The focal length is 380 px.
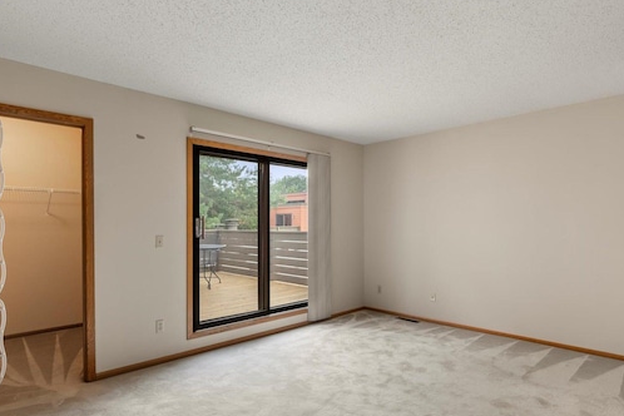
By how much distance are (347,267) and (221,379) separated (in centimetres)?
275

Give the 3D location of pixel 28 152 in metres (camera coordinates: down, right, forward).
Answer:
(-0.65, -3.36, 4.52)

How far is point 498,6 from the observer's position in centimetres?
218

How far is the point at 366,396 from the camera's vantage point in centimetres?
271

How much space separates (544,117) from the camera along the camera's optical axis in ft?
13.3

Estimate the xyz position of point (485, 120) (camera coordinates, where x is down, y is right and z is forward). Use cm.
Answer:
(-100, 201, 450)

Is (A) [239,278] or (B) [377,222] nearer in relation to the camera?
(A) [239,278]

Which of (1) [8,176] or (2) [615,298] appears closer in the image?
(2) [615,298]

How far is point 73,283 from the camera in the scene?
15.6 ft

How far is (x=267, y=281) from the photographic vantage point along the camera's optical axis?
4526 millimetres

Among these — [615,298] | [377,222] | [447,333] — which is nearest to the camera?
[615,298]

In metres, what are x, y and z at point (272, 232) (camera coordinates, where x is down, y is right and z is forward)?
(0.31, -0.49, 4.68)

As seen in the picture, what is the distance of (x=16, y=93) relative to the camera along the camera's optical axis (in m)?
2.84

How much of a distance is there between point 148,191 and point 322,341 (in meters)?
2.35

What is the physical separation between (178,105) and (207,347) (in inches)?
95.1

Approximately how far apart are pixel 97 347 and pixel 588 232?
4.63 m

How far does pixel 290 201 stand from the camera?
5.00 m

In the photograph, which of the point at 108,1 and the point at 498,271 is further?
the point at 498,271

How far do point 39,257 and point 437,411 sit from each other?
467 cm

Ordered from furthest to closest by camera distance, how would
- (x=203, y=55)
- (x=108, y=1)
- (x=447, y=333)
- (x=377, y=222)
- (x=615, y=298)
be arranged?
(x=377, y=222)
(x=447, y=333)
(x=615, y=298)
(x=203, y=55)
(x=108, y=1)

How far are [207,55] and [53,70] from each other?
50.9 inches

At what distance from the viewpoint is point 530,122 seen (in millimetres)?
4171

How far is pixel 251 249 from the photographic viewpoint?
4.52 meters
